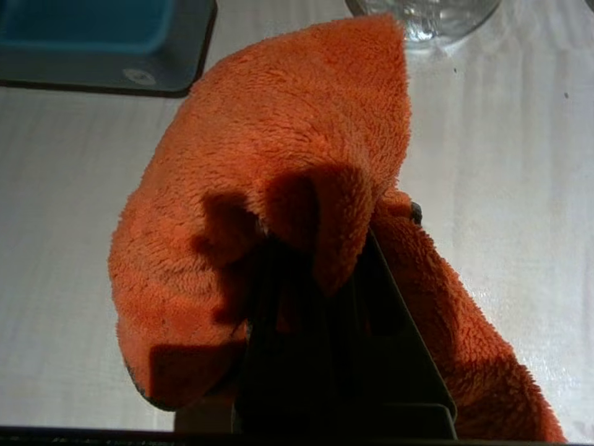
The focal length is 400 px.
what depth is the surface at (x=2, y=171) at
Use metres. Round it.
Looks like 0.18 metres.
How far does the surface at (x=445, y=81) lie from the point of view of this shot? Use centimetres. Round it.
Depth: 16 centimetres.
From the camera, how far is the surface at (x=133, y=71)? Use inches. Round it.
That's 6 inches.
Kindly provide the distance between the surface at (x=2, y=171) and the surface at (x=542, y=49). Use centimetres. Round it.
They're about 23 centimetres apart.
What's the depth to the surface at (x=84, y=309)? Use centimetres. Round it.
Close to 16 centimetres.
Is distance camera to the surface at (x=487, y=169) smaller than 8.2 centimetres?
nope
